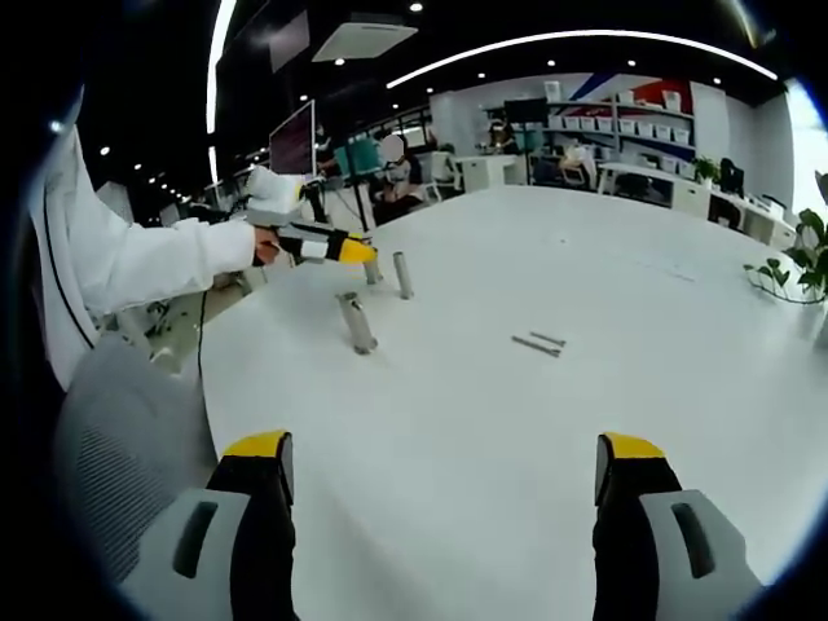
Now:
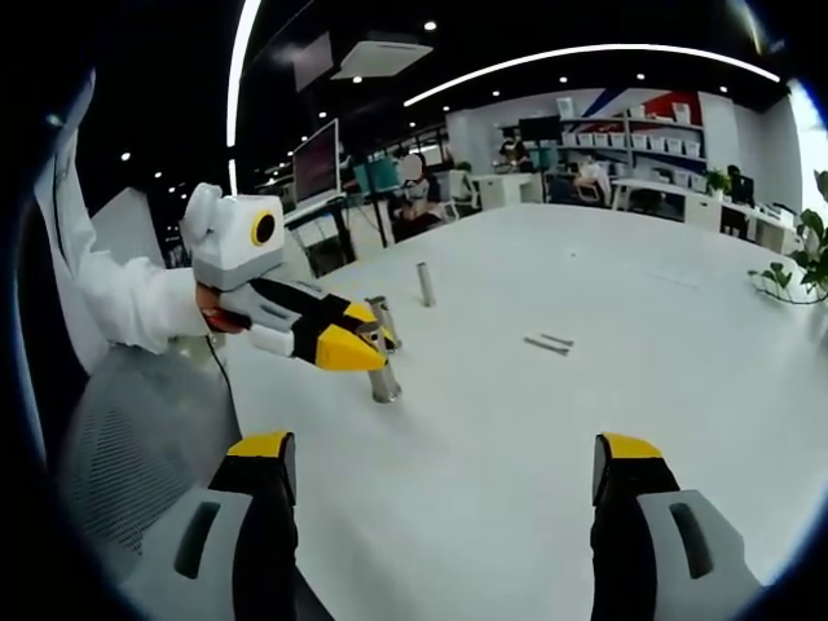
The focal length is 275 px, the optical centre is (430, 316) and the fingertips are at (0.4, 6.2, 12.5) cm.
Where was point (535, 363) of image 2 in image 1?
[525, 363]
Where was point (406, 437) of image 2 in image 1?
[396, 437]
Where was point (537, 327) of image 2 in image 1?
[526, 325]
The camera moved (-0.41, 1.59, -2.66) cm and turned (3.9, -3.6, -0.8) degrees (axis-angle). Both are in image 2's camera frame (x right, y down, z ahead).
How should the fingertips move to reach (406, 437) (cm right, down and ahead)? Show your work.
Same point in image 1: (396, 437)
Lens distortion: too large to triangulate
Depth ≈ 20.7 cm
Right of the camera ≈ -1.9 cm
Down from the camera ≈ 9.8 cm
Offset = (right, down, depth) - fingertips = (-1.9, 9.8, 20.7) - (0.4, 6.2, 12.5) = (-2.3, 3.6, 8.2) cm
Would the fingertips close on that exact spot? no
